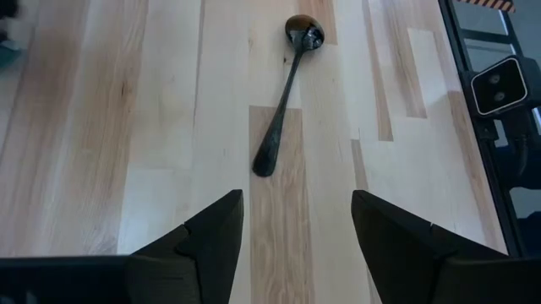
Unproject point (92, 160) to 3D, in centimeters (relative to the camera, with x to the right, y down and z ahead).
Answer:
(-12.6, 0.4, 18.9)

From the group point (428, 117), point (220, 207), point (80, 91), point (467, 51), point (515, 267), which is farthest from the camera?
point (467, 51)

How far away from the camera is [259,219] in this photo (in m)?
0.203

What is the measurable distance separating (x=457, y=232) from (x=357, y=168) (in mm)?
107

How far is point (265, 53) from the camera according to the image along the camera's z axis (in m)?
0.249

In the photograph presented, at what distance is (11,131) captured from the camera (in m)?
0.183

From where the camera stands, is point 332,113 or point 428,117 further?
point 428,117

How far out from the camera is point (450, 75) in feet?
0.967

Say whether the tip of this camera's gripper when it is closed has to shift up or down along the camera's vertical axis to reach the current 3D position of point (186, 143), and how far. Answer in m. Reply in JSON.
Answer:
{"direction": "up", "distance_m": 0.028}

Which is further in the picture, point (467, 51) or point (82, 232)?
point (467, 51)

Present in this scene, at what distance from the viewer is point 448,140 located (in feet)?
0.875

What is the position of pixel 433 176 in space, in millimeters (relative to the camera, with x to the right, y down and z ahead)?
(147, 20, 250)

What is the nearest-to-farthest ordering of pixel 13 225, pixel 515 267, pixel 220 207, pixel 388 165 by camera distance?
1. pixel 515 267
2. pixel 220 207
3. pixel 13 225
4. pixel 388 165

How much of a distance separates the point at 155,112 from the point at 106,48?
6.8 cm

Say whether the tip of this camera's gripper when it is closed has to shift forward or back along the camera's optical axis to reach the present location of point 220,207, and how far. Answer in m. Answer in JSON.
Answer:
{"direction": "back", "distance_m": 0.022}

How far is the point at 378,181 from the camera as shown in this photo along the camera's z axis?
0.235 meters

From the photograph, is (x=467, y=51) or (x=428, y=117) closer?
(x=428, y=117)

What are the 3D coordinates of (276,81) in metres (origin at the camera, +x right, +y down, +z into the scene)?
(0.003, -0.065, 0.242)

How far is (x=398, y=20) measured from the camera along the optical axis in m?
0.302

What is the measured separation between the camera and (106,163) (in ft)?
0.626

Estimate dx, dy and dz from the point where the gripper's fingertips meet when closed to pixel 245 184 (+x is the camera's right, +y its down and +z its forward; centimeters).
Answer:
(-3.1, 0.4, 9.9)

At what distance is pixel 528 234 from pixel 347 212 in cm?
18.6

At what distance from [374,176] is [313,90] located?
93 millimetres

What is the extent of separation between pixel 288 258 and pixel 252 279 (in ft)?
0.097

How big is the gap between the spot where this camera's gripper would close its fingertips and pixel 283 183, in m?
0.106

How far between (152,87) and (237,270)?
15.3cm

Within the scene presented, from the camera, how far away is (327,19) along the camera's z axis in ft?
0.913
